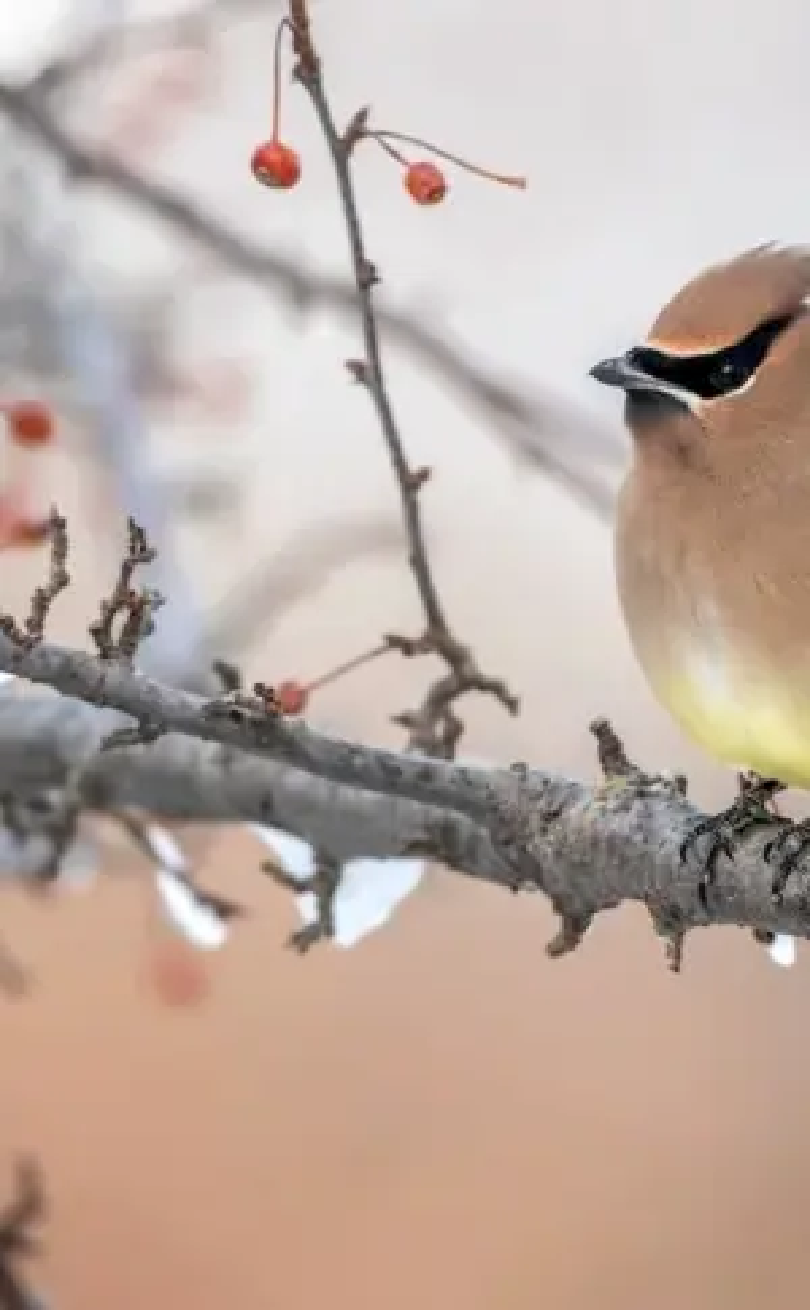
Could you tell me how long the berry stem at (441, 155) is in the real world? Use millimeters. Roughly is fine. 22
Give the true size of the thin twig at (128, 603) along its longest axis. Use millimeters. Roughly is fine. 16
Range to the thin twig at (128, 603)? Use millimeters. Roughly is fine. 412
